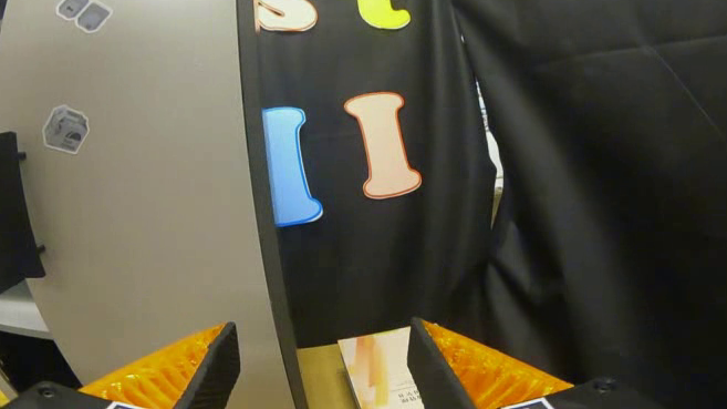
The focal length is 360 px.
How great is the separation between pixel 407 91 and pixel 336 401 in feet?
2.881

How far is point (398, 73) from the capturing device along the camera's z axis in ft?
2.971

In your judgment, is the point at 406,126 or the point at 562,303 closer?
the point at 562,303

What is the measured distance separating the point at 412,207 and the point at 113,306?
0.775 m

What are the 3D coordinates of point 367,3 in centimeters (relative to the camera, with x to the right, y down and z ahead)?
(2.9, -64.6, 85.8)

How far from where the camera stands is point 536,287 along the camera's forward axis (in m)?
0.856

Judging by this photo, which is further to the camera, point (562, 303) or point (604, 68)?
point (562, 303)

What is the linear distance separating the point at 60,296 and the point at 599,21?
972mm

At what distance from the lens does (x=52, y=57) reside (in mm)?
194

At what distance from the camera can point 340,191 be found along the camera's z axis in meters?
0.855

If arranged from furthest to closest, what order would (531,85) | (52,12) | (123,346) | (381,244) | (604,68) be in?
(381,244)
(531,85)
(604,68)
(123,346)
(52,12)

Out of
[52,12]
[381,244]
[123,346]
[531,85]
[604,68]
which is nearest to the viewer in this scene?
[52,12]

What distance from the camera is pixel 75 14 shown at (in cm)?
19.3

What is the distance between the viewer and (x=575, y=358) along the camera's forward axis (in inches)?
27.64

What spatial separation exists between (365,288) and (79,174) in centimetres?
77.9

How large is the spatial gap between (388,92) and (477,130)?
0.283m

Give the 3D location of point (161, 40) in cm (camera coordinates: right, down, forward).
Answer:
(-17.3, -16.0, 23.6)

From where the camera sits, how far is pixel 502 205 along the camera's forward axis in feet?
3.255

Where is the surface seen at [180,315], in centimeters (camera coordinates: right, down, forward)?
(-17.4, 12.8, 29.6)

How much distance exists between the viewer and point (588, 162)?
2.143ft

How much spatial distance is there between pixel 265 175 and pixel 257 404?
1.035ft

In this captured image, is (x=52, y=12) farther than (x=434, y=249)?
No

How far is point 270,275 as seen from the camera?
32.4 cm
